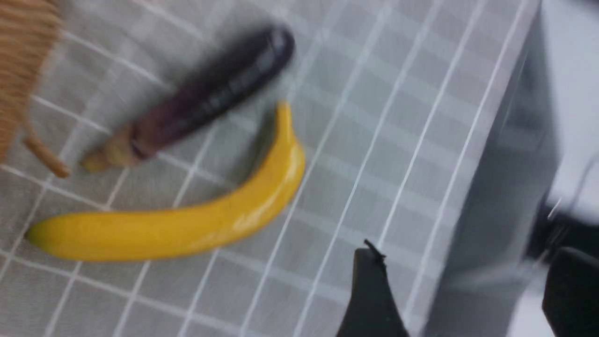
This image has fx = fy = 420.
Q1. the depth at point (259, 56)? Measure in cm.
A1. Approximately 27.8 cm

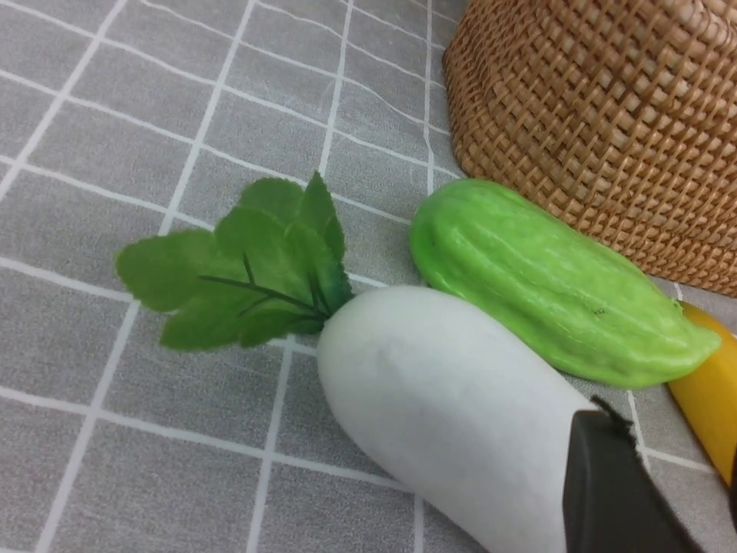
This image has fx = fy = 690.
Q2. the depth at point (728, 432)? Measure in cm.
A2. Approximately 28.0 cm

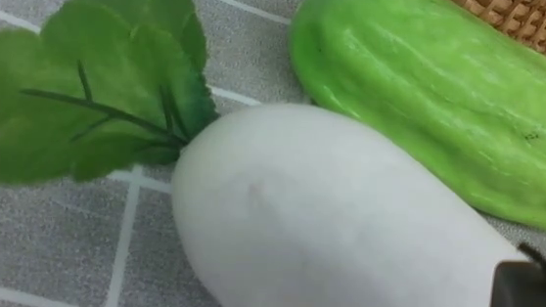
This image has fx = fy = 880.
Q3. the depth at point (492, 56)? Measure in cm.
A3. Approximately 26.7 cm

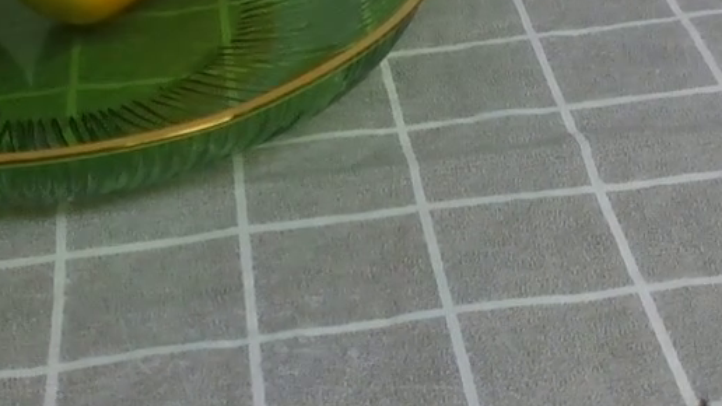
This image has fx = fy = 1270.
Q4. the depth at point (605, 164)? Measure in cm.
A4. Approximately 34.9 cm

